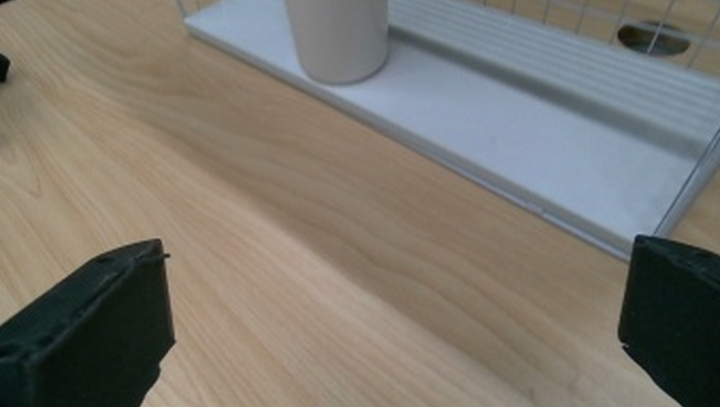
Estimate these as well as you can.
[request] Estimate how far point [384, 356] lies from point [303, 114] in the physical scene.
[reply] About 18.6 centimeters.
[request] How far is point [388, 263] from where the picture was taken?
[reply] Approximately 24.4 centimeters.
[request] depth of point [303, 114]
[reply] Maybe 33.0 centimeters.
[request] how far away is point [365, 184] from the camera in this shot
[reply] I'd estimate 28.1 centimeters.
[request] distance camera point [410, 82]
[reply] Somewhere near 31.6 centimeters.
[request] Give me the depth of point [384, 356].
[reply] About 21.1 centimeters.
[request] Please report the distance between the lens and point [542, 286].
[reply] It's 22.7 centimeters away.
